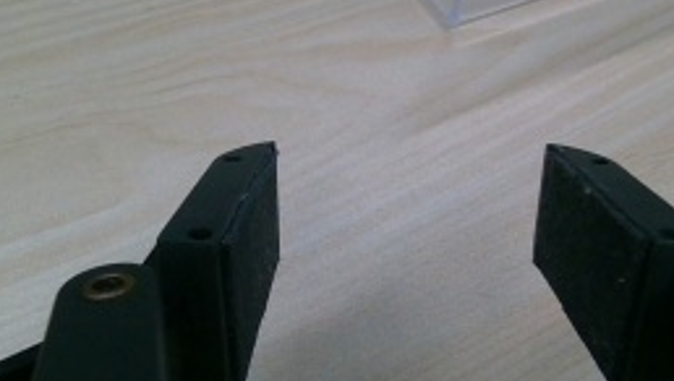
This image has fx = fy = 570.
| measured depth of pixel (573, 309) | 9.5 cm. |
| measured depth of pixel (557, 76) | 17.4 cm. |
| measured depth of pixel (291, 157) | 15.3 cm. |
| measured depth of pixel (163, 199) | 14.5 cm. |
